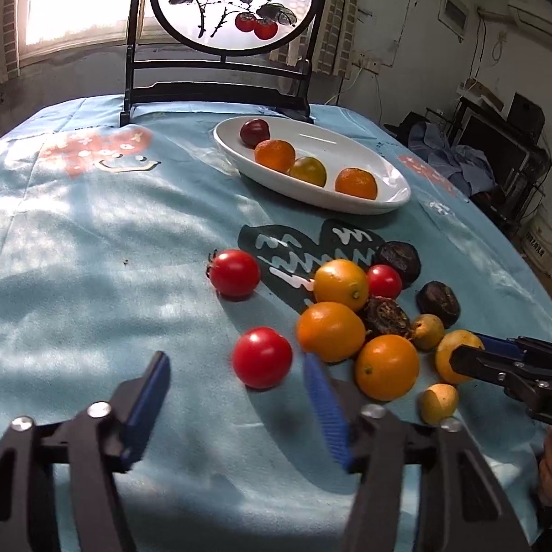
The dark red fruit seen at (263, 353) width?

30 millimeters

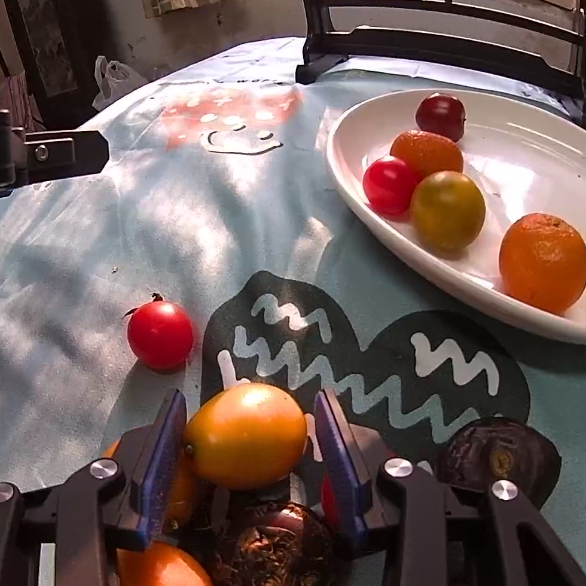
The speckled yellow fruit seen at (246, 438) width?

39 millimeters

